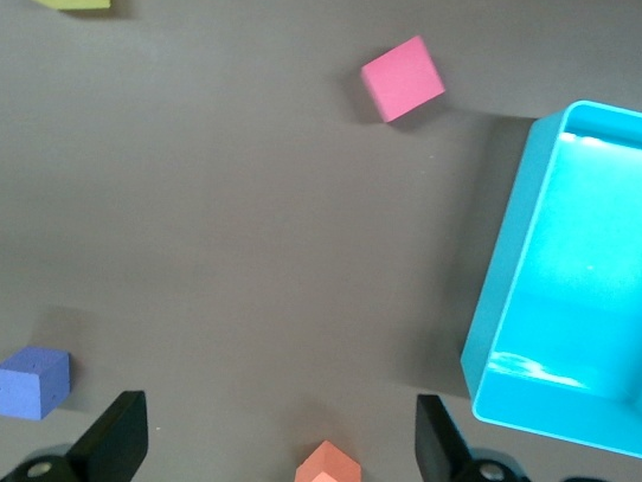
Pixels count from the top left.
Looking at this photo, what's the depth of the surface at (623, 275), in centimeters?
51.9 cm
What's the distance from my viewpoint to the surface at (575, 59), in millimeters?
481 mm
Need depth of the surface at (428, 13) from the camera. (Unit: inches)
18.9 in
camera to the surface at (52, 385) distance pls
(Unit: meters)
0.562 m
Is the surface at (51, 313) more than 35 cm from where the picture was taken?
yes
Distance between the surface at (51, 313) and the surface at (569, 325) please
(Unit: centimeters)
63.6 cm
